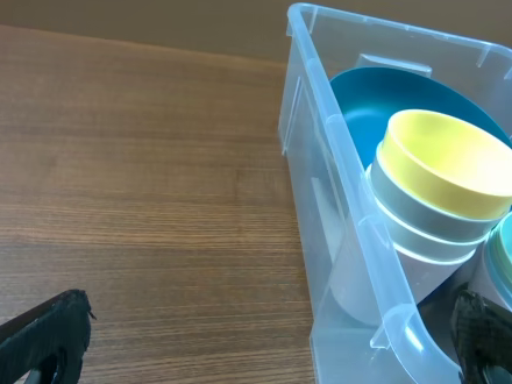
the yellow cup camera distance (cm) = 22.4
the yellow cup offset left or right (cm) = right: 10.7
